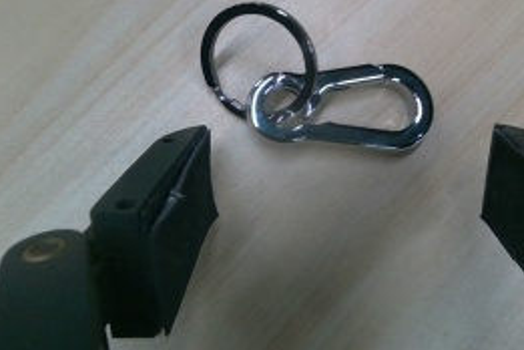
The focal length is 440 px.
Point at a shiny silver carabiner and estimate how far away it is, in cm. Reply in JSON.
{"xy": [368, 75], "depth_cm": 11.5}
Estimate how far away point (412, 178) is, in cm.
11.8
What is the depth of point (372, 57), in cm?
12.3
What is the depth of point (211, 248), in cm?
10.8
